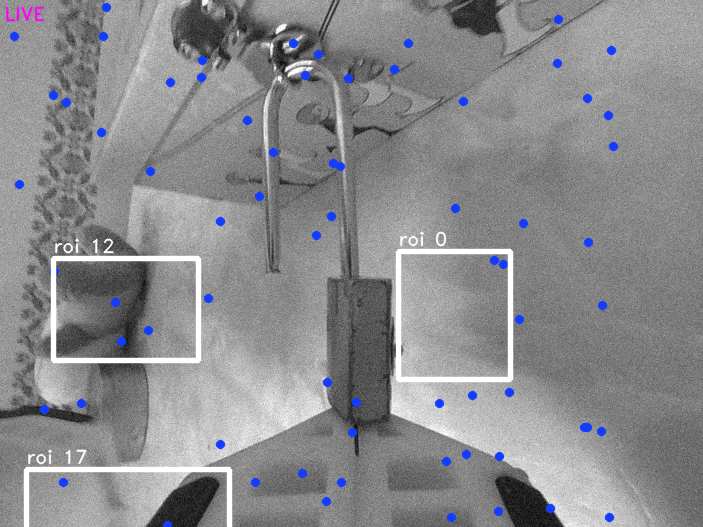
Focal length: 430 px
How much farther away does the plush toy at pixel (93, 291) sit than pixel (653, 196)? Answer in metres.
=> 0.312m
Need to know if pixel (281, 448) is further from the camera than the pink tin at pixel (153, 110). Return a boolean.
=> false
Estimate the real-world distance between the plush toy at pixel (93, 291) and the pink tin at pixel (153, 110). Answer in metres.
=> 0.336m
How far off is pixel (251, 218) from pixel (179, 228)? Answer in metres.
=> 0.153m
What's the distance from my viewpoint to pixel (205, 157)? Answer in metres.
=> 0.163m
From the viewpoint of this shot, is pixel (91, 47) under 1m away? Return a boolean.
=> true
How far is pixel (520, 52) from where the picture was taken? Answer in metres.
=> 0.119m
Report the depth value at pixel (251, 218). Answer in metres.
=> 0.254m
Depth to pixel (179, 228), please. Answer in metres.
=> 0.376m
